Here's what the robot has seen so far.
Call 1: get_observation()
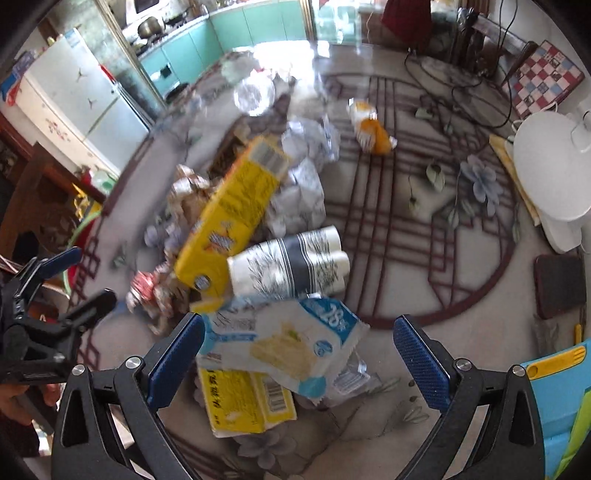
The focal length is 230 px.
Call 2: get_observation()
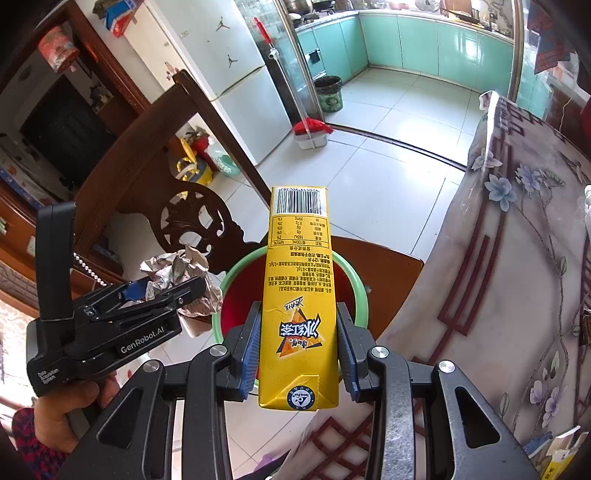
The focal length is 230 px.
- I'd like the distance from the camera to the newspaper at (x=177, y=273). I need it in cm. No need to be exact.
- 19 cm.
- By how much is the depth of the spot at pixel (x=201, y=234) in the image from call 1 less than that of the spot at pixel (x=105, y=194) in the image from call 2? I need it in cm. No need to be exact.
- 10 cm.
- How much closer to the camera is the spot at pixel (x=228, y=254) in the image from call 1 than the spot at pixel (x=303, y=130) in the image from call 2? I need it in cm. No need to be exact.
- 118 cm.
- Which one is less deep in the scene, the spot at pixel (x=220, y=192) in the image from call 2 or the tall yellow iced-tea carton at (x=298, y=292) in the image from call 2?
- The tall yellow iced-tea carton at (x=298, y=292) in the image from call 2.
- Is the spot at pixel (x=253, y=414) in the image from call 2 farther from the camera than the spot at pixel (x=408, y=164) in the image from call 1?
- Yes.
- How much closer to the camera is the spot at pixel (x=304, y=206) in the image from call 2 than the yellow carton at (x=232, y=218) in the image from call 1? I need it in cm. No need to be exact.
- 6 cm.
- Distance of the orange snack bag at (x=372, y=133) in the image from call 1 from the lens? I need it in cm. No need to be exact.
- 23 cm.
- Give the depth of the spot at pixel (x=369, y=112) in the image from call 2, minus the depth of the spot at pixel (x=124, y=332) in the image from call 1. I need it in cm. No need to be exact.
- 127 cm.
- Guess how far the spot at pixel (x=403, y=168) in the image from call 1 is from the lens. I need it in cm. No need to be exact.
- 24 cm.
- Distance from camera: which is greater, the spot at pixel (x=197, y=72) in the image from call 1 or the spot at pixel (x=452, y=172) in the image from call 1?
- The spot at pixel (x=197, y=72) in the image from call 1.
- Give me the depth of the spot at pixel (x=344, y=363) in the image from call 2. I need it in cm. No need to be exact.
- 9 cm.
